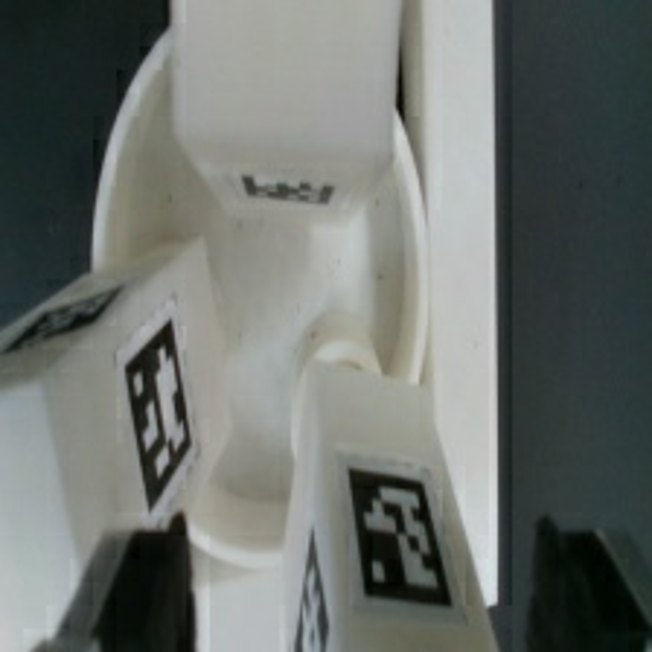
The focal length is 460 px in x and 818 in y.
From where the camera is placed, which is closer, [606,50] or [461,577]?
[461,577]

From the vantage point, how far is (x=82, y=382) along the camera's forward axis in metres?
0.087

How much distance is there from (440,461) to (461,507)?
0.144 feet

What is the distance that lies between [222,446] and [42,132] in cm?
9.2

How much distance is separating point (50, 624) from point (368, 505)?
2.47 inches

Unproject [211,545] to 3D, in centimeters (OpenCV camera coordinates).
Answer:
(-3.9, 4.1, 14.9)

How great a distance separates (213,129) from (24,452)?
0.044 meters

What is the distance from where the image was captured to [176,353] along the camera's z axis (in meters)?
0.118

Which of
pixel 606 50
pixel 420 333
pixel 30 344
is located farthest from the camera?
pixel 606 50

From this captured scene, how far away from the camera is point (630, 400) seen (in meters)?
0.185

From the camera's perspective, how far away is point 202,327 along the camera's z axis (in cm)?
13.1

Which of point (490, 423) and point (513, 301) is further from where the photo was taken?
point (513, 301)

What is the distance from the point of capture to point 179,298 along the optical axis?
12.2 cm

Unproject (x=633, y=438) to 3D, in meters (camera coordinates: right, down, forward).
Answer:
(0.123, 0.027, 0.187)

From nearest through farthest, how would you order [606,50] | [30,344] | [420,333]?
[30,344]
[420,333]
[606,50]

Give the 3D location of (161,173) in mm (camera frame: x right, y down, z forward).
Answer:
(-56, -28, 153)

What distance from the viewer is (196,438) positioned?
0.122 meters

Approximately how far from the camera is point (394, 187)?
6.10 inches

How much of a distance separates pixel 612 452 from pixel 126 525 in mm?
182

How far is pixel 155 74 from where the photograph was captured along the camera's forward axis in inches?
5.23

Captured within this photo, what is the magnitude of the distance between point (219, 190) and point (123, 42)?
0.072 meters

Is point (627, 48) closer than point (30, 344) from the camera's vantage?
No

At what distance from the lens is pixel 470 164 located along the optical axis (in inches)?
5.50
